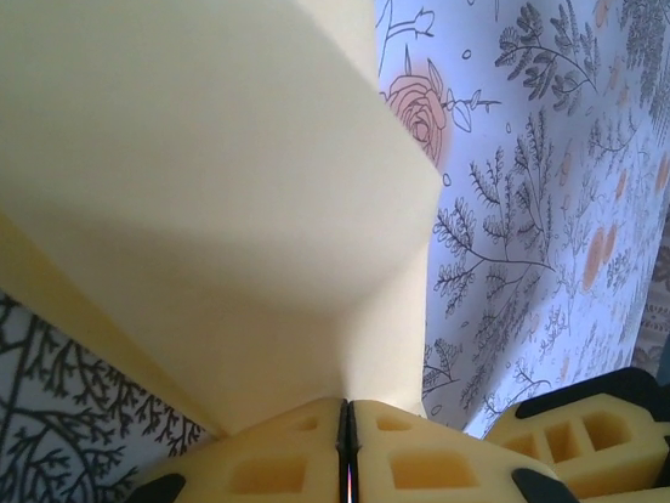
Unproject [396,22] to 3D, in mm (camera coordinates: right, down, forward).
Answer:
(12, -44, 89)

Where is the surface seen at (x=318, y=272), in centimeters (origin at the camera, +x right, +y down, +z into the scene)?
(-0.3, 0.4, 8.1)

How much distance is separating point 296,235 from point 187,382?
2.7 centimetres

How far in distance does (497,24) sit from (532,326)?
13.1 centimetres

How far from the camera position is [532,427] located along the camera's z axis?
0.136m

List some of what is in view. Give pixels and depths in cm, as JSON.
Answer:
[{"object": "sheet", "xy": [189, 198], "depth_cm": 6.0}]

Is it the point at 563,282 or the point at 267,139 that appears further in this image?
the point at 563,282

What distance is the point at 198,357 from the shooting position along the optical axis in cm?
6.9

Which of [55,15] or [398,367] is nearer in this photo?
[55,15]

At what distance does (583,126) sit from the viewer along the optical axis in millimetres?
200

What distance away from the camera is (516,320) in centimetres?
18.6

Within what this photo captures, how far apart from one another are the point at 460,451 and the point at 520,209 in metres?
0.113

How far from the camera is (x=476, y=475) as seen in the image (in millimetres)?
62

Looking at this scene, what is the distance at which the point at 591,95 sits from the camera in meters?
0.199

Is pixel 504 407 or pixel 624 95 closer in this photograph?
pixel 504 407

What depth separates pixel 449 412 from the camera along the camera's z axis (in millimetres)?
153

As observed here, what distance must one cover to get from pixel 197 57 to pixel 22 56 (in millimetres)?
19

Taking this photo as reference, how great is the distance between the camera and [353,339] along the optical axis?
3.67 inches
